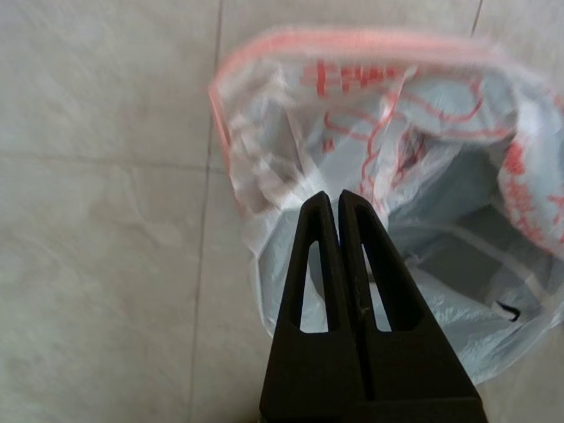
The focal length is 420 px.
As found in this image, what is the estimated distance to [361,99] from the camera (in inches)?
9.67

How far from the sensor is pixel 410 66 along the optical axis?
24.3 centimetres

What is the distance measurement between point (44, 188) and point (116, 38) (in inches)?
7.53

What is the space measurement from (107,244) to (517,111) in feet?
1.548

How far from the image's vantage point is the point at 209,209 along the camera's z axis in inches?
21.13

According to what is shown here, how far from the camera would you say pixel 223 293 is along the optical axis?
58.4 cm

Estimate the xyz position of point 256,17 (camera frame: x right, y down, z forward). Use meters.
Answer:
(-0.028, -0.215, 0.469)

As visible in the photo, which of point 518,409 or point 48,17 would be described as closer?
point 48,17

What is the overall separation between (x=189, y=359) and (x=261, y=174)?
45.8 centimetres

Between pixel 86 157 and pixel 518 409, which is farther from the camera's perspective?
pixel 518 409

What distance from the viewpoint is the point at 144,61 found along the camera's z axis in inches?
18.38

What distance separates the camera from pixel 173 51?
0.468 meters

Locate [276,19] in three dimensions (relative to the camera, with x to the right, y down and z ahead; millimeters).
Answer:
(-5, -215, 473)

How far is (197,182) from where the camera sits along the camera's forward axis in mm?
521

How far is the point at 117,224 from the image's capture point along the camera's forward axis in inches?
20.65

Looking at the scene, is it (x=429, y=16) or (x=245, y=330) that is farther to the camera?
(x=245, y=330)

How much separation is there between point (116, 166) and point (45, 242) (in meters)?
0.133
